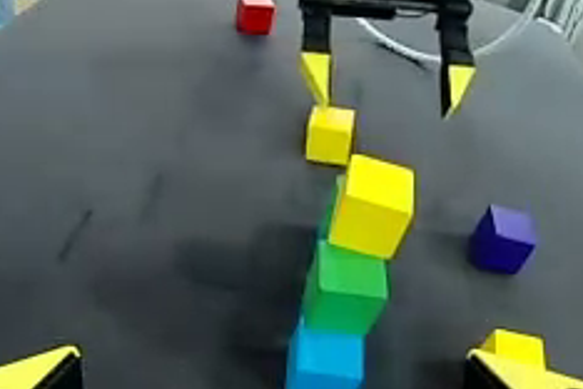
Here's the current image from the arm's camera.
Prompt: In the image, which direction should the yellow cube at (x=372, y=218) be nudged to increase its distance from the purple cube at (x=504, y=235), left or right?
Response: left

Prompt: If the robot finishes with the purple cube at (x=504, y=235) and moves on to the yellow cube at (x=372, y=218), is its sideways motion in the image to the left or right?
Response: left

